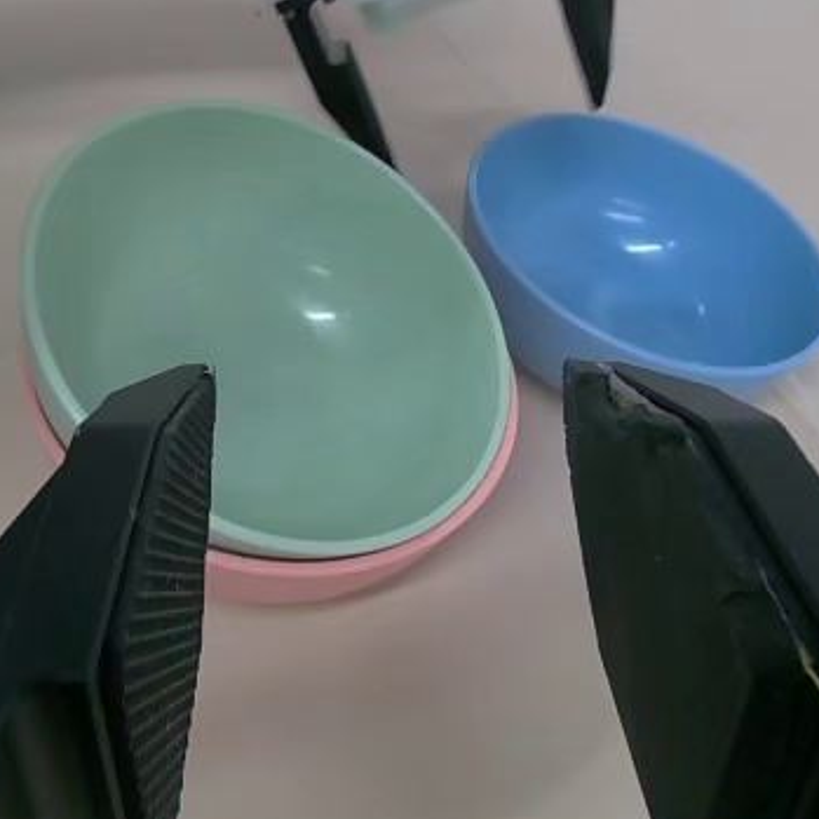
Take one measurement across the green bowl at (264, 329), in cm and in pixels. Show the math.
True size ≈ 12.8 cm
Edges: (50, 176), (478, 482)
Size in pixels = √((478 - 50)² + (482 - 176)²) = 526 px
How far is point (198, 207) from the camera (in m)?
0.280
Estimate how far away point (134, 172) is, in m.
0.258
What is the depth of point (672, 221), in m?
0.375
